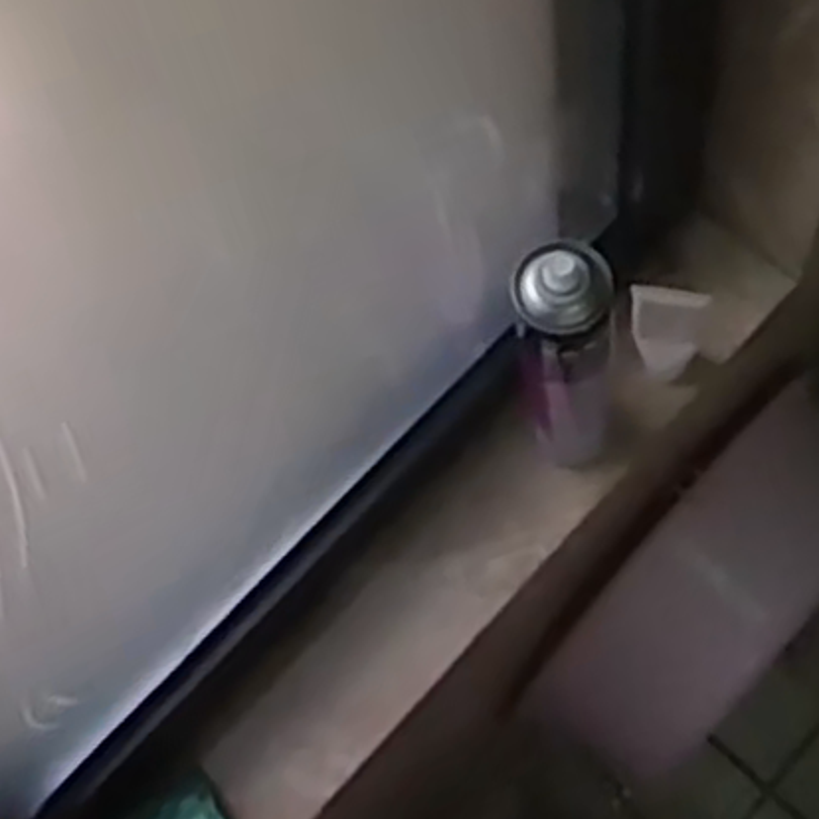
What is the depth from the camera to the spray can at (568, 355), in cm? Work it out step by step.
Opposite edges: (562, 241), (562, 467)
Physical span parallel to the image plane ≈ 15.7 cm
Span in pixels = 467 - 241 = 226 px
Focal length ≈ 1320 px
Distance = focal length * physical span / span in pixels = 1320 * 15.7 / 226 = 91.7 cm
